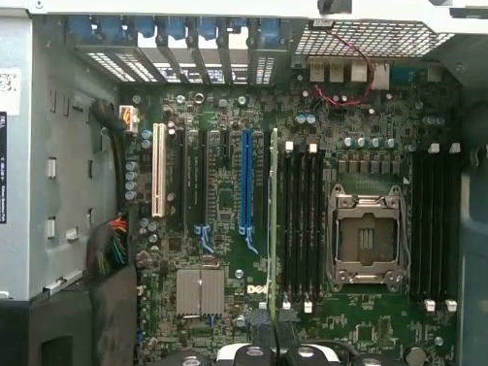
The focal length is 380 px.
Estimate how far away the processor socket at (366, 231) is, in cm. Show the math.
True span: about 8.3 cm
Endpoints: (366, 195), (366, 282)
Apparent span = 282 - 195 = 87 px
Distance = focal length * true span / apparent span = 380 * 8.3 / 87 = 36.3 cm
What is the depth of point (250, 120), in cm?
36.6
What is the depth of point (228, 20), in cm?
25.0
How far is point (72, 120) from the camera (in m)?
0.271
